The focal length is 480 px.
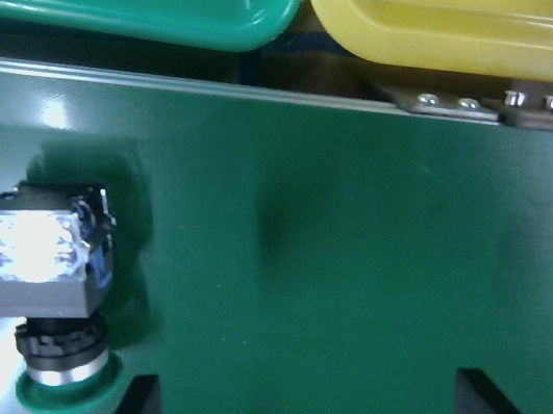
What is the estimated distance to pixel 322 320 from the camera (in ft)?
0.643

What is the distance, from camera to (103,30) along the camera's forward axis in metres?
0.196

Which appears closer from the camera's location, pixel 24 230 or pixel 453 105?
pixel 24 230

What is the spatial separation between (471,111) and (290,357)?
11.9cm

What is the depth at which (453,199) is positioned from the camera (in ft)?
0.583

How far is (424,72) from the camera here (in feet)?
0.709

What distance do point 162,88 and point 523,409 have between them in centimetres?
20.3

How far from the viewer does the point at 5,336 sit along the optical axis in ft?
0.646

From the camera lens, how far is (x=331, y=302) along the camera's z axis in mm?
193

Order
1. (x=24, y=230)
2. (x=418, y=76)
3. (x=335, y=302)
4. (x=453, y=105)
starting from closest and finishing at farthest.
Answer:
(x=24, y=230) → (x=453, y=105) → (x=335, y=302) → (x=418, y=76)

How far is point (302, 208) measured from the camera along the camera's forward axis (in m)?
0.178

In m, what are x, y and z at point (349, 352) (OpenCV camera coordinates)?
(0.030, 0.060, 0.202)

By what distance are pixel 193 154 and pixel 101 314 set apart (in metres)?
0.077

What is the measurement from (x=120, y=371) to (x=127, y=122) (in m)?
0.101

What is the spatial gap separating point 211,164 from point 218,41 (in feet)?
0.191

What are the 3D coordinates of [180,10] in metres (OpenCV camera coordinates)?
(-0.039, -0.080, 0.198)

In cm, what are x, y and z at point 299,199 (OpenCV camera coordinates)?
(0.8, -0.3, 17.7)

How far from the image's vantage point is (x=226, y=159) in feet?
0.560

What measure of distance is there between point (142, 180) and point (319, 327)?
91 millimetres

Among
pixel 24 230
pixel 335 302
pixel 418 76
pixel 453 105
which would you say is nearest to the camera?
pixel 24 230

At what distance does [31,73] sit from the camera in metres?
0.159

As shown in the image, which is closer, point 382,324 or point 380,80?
point 382,324
